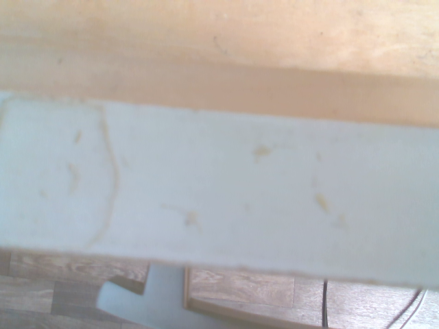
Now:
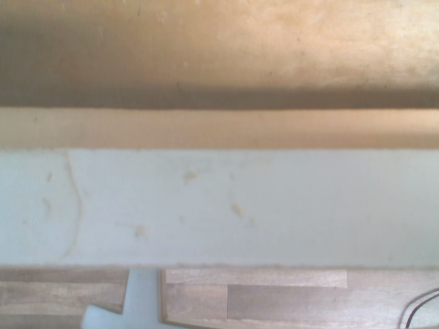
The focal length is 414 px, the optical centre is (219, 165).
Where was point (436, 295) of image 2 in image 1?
out of view
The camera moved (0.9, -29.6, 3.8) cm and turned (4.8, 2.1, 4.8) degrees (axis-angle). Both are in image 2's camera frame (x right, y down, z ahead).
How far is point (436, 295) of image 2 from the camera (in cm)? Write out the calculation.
Same point in image 1: out of view, so can't triangulate
Estimated depth ≈ 87.3 cm
